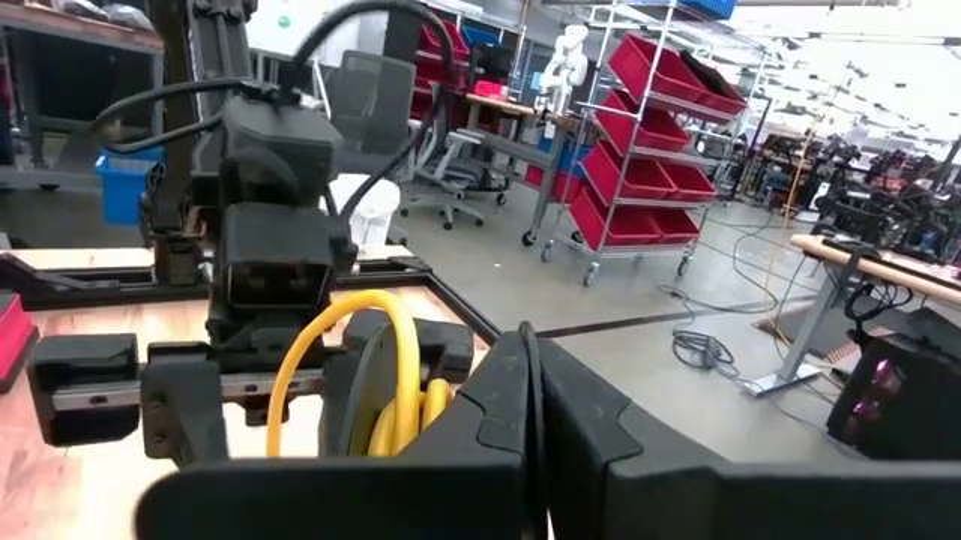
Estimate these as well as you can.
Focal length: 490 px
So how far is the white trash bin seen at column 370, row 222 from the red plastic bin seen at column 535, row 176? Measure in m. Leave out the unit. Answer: 2.232
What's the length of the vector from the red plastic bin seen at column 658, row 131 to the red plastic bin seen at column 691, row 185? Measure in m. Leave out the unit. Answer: 0.611
